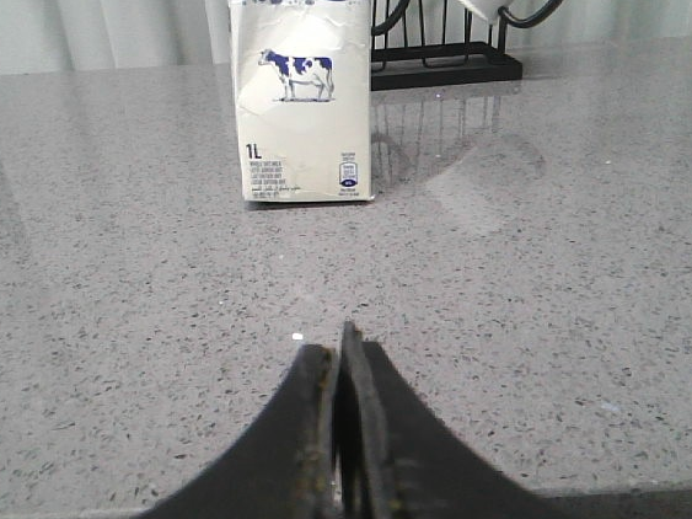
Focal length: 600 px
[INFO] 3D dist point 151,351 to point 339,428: 151 millimeters
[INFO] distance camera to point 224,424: 202 millimeters
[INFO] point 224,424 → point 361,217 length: 162 millimeters
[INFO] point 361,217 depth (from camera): 335 millimeters
